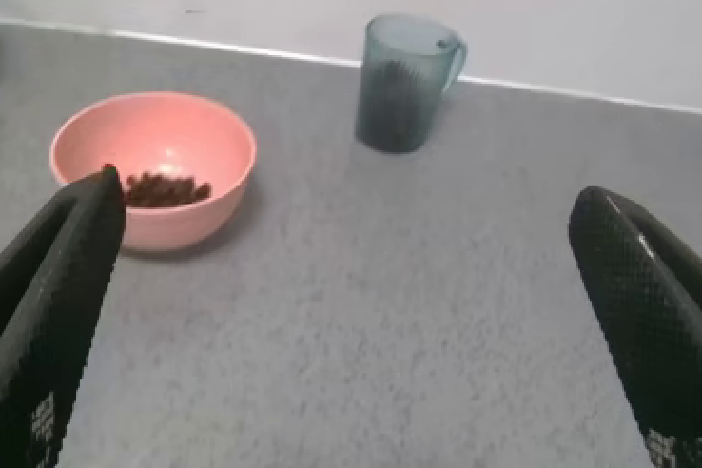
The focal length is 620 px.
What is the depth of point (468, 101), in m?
0.698
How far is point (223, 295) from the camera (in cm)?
45.0
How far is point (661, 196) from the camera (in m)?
0.591
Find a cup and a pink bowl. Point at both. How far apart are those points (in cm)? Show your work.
Cup: at (415, 56), depth ≈ 52.9 cm
Pink bowl: at (170, 134), depth ≈ 51.8 cm
Gap across the image ≈ 21.9 cm
Depth gap = 52.9 - 51.8 = 1.1 cm
Straight-line distance = √(gap across the image² + depth gap²) = √(21.9² + 1.1²) = 21.9 cm
